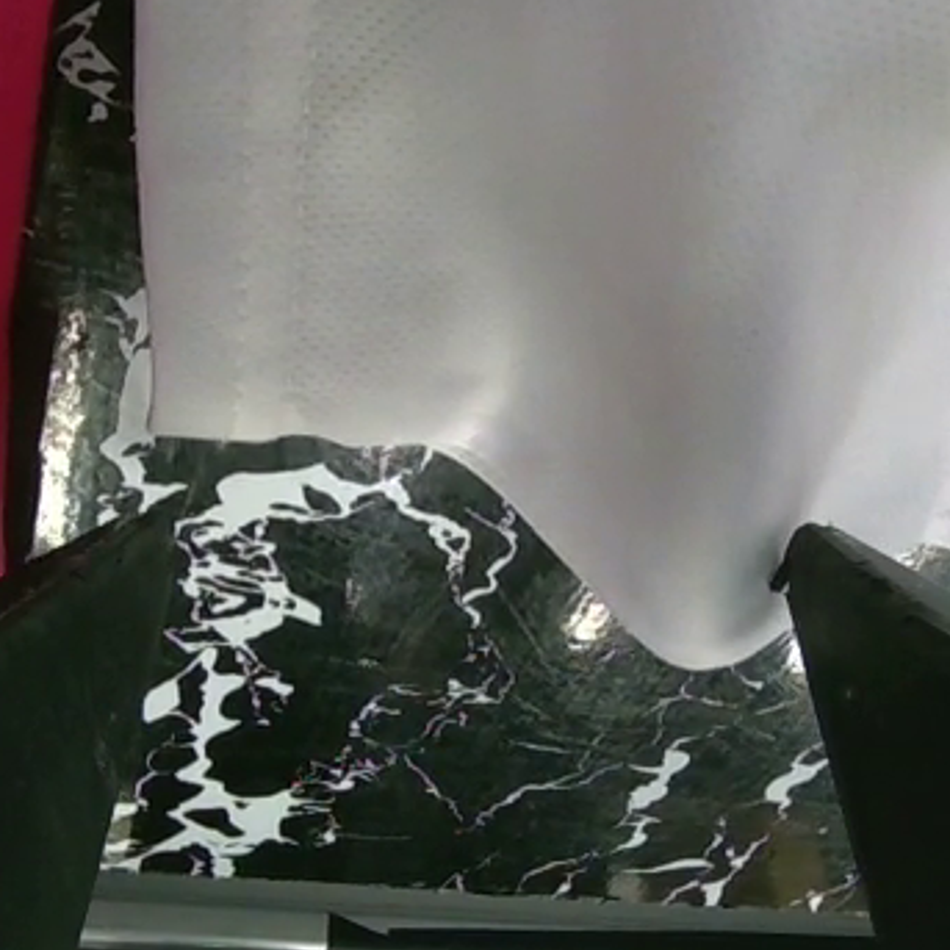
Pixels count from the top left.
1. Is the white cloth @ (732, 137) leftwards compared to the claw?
no
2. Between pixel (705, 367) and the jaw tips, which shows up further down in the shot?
the jaw tips
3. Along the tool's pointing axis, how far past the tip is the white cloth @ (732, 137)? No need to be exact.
24 millimeters
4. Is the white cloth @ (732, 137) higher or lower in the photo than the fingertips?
higher
